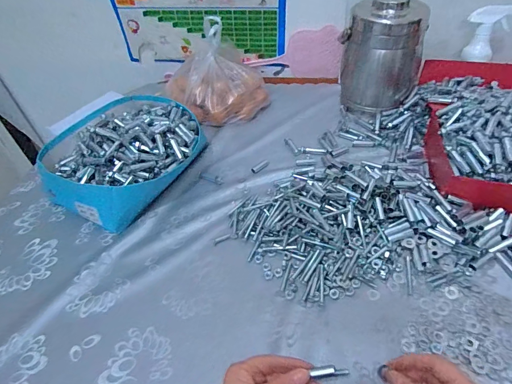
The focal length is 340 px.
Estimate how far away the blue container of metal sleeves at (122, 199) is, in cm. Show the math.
Edge pixels: (171, 100), (64, 208)
True size ≈ 30.2 cm
Size in pixels = √((171 − 64)² + (208 − 100)²) = 152 px
Depth = focal length × true size / size in pixels = 340 × 30.2 / 152 = 67.6 cm
